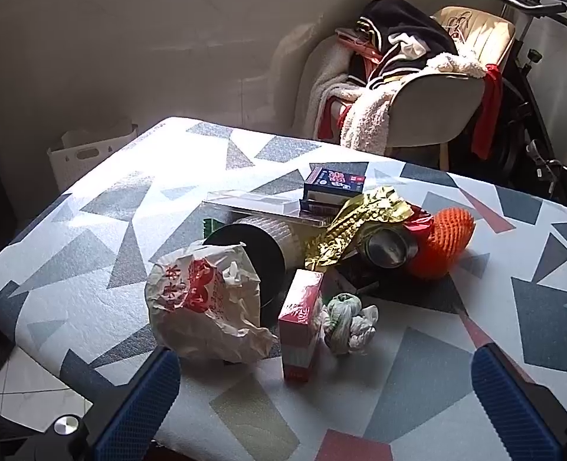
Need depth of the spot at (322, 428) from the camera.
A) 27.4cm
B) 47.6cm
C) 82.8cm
A)
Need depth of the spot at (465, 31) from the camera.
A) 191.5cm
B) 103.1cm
B)
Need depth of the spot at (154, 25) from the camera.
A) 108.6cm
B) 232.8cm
A)
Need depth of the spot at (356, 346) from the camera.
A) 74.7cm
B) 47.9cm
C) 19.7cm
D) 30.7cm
D)
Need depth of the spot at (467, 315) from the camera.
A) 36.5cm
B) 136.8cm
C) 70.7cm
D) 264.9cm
A)
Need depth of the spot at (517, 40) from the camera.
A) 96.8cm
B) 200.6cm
A)
